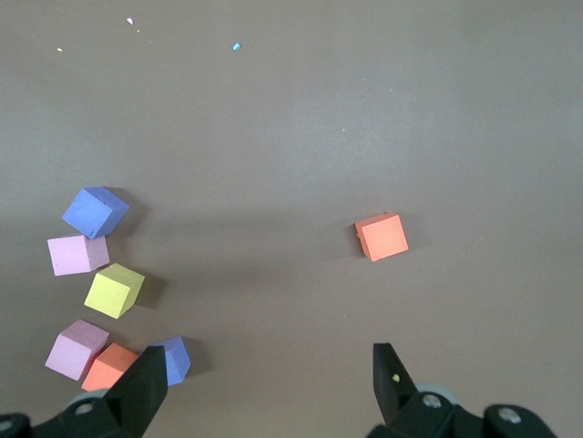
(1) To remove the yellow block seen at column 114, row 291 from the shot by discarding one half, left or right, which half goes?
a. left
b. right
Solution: a.
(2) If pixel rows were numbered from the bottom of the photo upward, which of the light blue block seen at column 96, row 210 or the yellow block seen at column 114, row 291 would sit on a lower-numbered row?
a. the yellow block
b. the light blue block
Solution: a.
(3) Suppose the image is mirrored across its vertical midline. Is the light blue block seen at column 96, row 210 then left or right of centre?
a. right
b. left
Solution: a.
